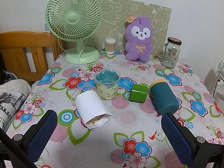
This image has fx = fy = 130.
**Question:** Would the white paper-wrapped roll at pixel [91, 108] go between two walls 10 centimeters apart? True or false?
**Answer:** True

**Question:** Please estimate how far the small green cup at pixel [138, 93] lies from the cream cartoon-printed cup at pixel [107, 84]. Answer in centimeters. A rough figure will do. Just the number.
**Answer:** 10

**Question:** Measure the width of the cream cartoon-printed cup at pixel [107, 84] from the image. Answer in centimeters. A rough figure will do. Just the number.
**Answer:** 6

**Question:** How far is the table at pixel [91, 161] located from the patterned green mat at pixel [133, 12] in centimeters? A rough figure will do. Just the number.
**Answer:** 64

**Question:** Which is nearest the camera out of the patterned green mat at pixel [133, 12] and the teal cup at pixel [164, 98]?
**Answer:** teal cup

